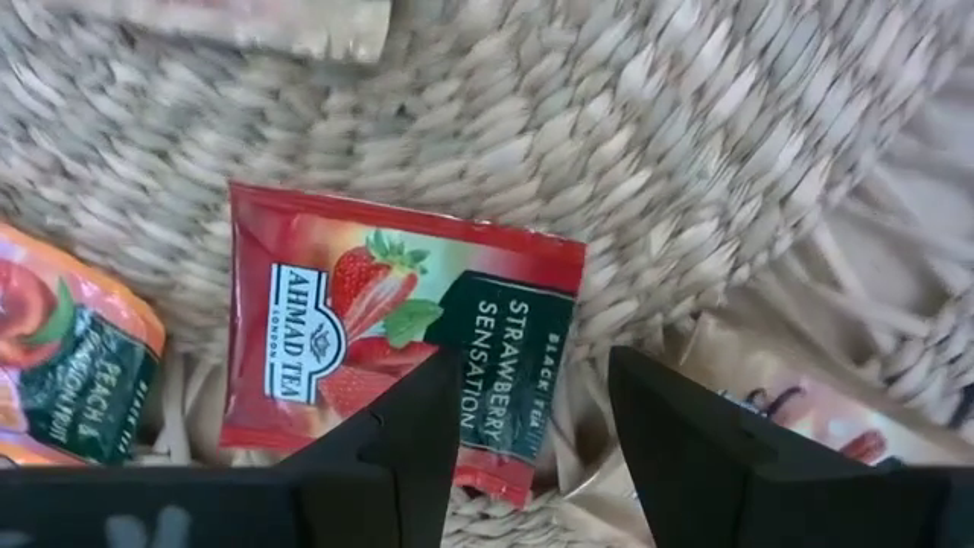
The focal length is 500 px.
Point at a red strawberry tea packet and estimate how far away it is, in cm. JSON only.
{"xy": [373, 282], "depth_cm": 10.2}
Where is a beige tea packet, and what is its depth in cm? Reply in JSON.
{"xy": [323, 29], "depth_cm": 9.4}
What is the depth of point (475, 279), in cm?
10.1
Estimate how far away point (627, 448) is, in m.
0.094
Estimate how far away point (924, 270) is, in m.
0.101
